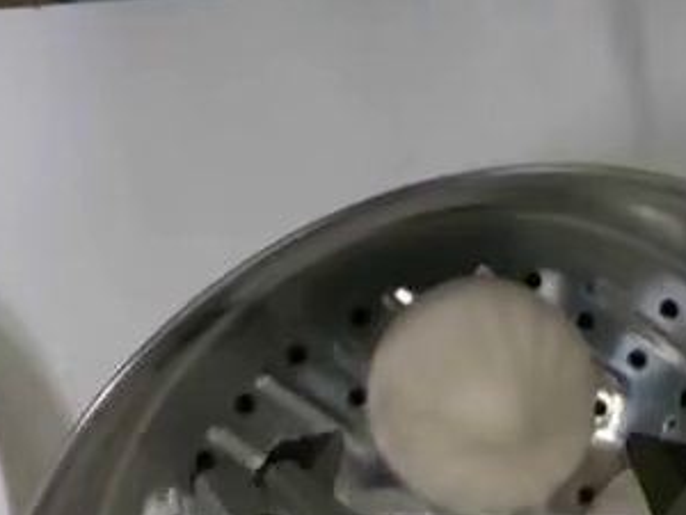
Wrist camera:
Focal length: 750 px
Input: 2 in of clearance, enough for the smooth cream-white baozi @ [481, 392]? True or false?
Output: False
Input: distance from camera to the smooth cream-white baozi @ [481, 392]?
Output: Depth: 0.220 m.
